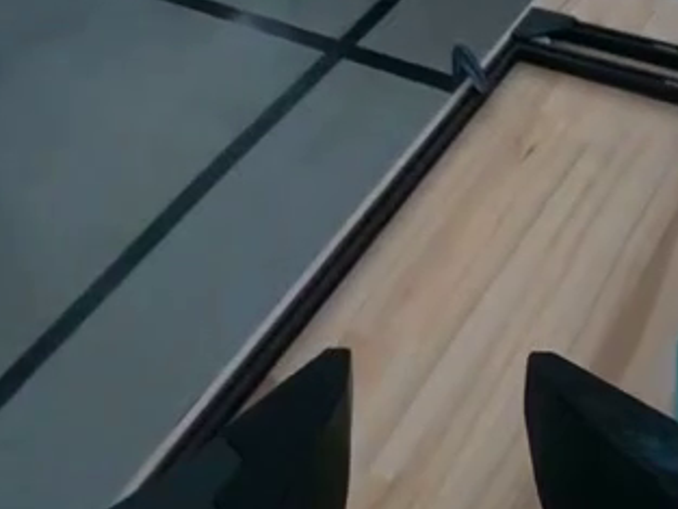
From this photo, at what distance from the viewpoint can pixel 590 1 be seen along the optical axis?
35.52 inches

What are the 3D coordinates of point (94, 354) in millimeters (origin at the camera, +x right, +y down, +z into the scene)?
(-604, 248, 1776)

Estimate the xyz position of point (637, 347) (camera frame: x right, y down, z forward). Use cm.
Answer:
(26.3, 8.2, 59.7)

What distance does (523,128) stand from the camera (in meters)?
0.790

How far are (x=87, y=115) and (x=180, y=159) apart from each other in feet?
1.493

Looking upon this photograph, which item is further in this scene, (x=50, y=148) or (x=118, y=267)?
(x=50, y=148)

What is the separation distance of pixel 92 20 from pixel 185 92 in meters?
0.690

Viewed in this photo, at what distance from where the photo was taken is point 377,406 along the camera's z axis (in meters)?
0.615

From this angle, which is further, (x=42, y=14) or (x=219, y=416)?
(x=42, y=14)

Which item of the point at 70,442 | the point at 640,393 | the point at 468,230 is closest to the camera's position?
the point at 640,393

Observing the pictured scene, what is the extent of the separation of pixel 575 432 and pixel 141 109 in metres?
2.417

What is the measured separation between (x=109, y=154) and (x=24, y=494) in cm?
107.3

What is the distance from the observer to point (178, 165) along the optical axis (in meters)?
2.140

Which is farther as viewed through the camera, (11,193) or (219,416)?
(11,193)

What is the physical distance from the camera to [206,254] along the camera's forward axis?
6.232 feet

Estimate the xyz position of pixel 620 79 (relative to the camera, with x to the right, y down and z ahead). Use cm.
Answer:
(32.8, -20.4, 79.8)

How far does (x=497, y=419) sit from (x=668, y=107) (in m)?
0.428

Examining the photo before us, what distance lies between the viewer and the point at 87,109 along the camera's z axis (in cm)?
241.2

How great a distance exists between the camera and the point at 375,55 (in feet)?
7.510

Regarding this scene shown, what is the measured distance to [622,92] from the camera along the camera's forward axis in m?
0.796

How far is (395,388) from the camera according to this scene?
62.2cm

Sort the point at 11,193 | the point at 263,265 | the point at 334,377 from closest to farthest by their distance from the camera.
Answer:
the point at 334,377 < the point at 263,265 < the point at 11,193

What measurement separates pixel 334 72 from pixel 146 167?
66.0cm
